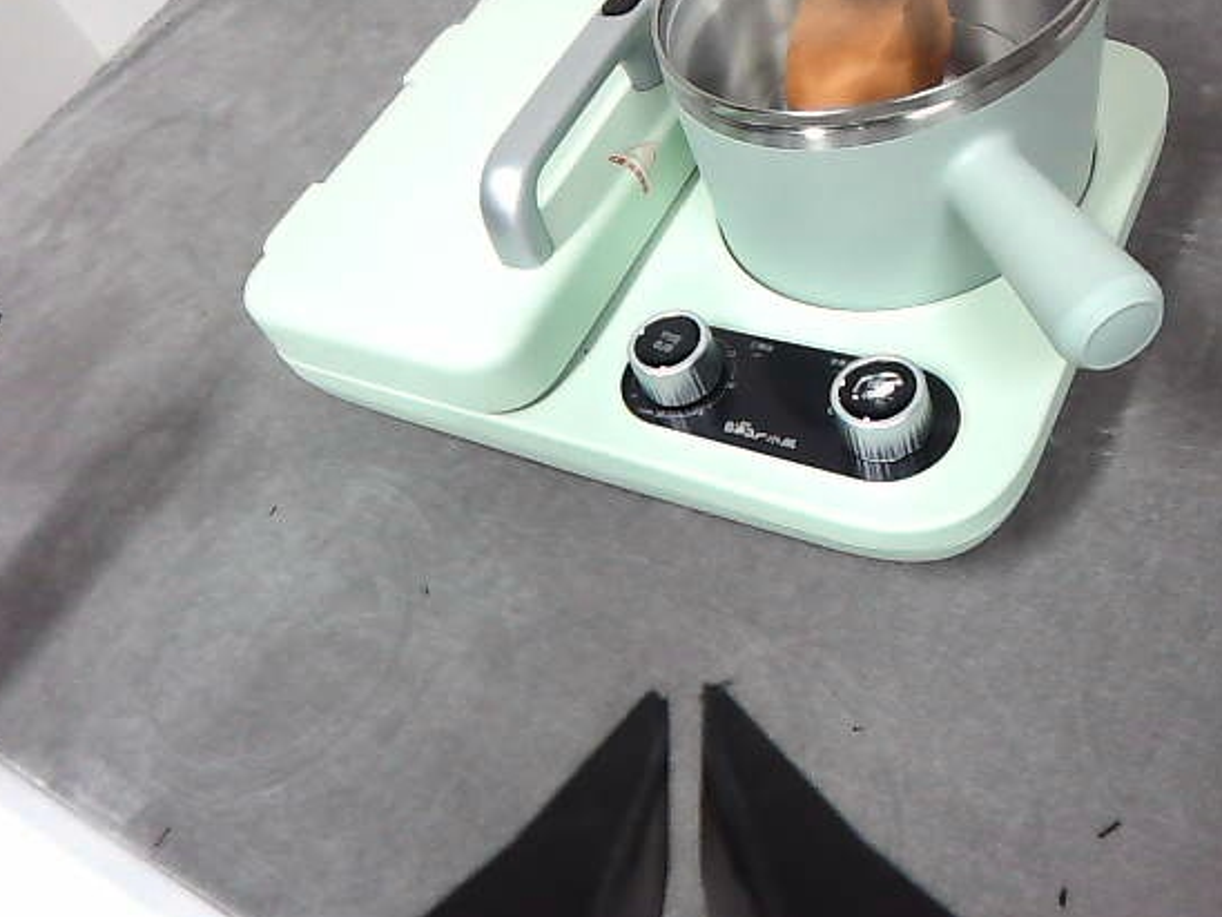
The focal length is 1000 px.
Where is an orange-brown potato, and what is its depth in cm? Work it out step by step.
Pixel: (866, 43)
Endpoints: (790, 53), (947, 13)
Size in pixels = √((947 − 790)² + (53 − 13)²) = 162 px
Actual size ≈ 5.8 cm
Distance = focal length × actual size ÷ size in pixels = 1000 × 5.8 ÷ 162 = 35.8 cm
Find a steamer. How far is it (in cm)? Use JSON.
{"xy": [884, 199], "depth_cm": 33.9}
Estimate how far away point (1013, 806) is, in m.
0.329
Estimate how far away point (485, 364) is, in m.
0.397
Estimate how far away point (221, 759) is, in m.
0.429
